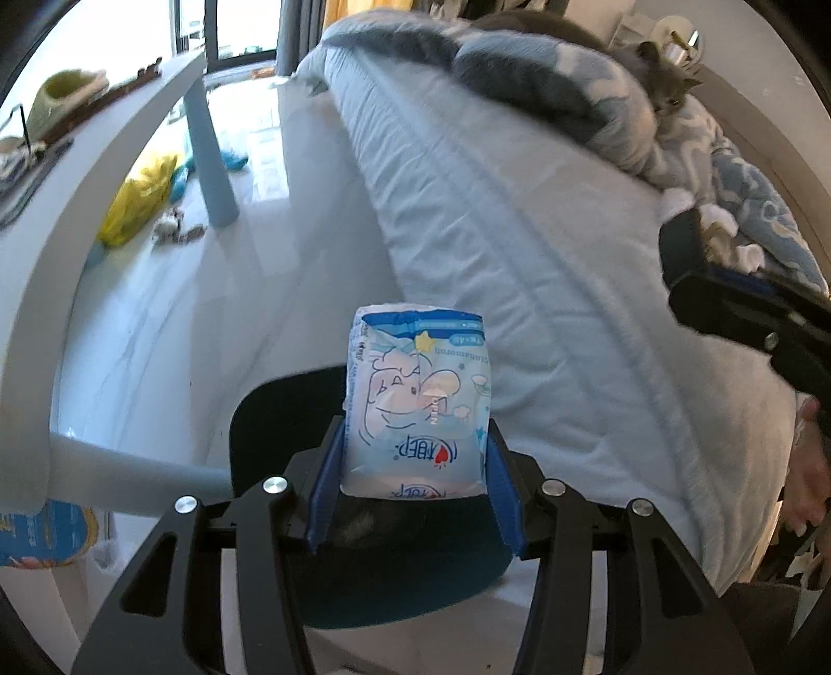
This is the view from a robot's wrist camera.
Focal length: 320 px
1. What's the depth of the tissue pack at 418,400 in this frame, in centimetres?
Roughly 10.8 centimetres
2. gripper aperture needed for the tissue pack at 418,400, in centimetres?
Roughly 5.2 centimetres
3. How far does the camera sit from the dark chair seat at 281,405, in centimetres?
Roughly 24.9 centimetres
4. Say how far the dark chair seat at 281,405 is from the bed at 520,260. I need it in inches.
Roughly 8.8 inches
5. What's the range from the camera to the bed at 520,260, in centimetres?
Roughly 22.2 centimetres
